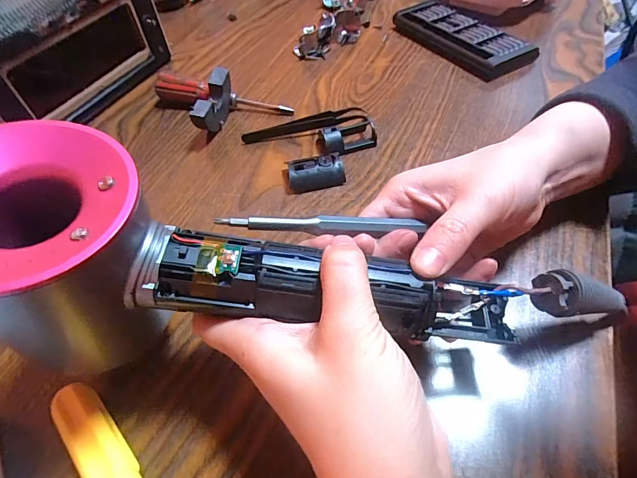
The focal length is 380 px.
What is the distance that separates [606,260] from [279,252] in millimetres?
211

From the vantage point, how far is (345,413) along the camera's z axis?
0.121 meters

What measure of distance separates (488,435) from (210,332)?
0.140 m

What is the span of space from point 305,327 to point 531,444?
0.411 feet

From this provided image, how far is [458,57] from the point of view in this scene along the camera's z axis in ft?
1.289

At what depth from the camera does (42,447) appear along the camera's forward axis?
7.52 inches

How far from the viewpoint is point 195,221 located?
0.930ft

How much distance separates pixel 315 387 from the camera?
0.127 metres

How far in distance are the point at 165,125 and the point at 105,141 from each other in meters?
0.233

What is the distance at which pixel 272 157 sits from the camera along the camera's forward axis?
0.324m

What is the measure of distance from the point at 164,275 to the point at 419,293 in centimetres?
10.4

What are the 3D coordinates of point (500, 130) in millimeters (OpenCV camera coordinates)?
(156, -93, 326)

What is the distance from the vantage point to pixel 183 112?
37.3cm

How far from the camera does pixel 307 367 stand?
13.3cm

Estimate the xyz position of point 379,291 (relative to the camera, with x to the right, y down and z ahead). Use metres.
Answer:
(0.025, 0.022, 0.158)

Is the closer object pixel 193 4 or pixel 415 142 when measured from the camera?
pixel 415 142

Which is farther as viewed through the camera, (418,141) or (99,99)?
(99,99)

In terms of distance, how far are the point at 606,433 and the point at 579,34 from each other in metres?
0.419

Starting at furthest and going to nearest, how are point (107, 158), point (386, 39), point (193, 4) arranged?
point (193, 4)
point (386, 39)
point (107, 158)

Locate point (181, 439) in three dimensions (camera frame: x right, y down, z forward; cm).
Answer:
(-6.8, 10.0, 19.0)

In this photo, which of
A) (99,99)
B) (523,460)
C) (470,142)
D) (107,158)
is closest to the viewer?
(107,158)

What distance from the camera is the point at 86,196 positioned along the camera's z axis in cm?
14.1
